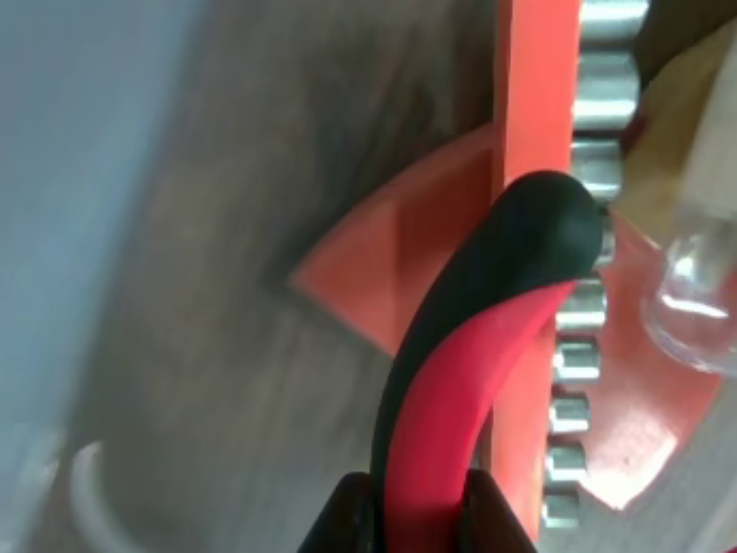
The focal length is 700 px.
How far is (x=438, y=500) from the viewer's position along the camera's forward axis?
3.12 inches

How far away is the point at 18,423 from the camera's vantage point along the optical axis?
0.160 meters

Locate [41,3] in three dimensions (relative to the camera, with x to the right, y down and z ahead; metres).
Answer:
(-0.062, -0.052, 0.135)

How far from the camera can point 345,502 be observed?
8.2cm

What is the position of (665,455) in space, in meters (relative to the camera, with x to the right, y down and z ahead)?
(0.068, 0.041, 0.153)

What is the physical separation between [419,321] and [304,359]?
0.267 feet

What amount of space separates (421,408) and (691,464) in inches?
4.75

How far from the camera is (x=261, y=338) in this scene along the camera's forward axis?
15.5 centimetres

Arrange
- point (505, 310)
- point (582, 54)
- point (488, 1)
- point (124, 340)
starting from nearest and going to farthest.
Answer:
point (505, 310) → point (582, 54) → point (488, 1) → point (124, 340)

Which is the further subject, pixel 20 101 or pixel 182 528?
pixel 182 528

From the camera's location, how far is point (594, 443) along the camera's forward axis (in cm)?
15.0

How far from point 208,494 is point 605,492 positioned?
9.3 centimetres

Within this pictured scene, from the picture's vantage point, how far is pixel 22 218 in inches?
5.79

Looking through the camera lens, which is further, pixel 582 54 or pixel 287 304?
pixel 287 304

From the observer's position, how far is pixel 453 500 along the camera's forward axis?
8.0 cm

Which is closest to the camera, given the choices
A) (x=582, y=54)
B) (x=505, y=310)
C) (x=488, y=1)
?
(x=505, y=310)

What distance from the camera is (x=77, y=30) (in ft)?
0.448

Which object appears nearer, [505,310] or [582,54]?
[505,310]

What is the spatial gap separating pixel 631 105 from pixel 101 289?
0.112 metres

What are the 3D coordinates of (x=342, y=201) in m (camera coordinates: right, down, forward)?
(-0.005, -0.016, 0.146)

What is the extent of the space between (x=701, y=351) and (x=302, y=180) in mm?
83

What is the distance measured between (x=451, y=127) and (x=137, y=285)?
74 millimetres

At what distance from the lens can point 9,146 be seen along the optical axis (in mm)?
143
